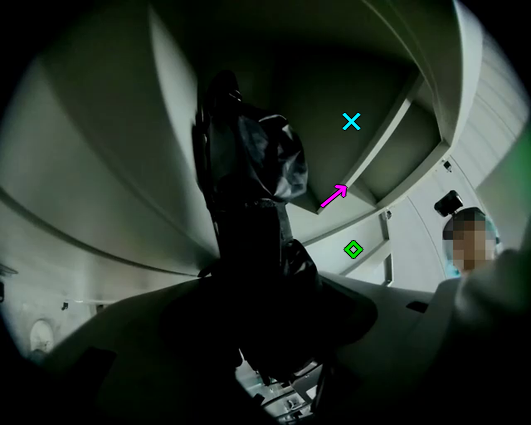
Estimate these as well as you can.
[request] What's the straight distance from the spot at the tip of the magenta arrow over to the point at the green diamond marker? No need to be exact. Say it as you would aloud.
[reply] sixteen centimetres
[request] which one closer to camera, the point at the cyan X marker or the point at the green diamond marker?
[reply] the point at the cyan X marker
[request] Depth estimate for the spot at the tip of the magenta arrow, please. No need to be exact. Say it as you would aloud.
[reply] nineteen centimetres
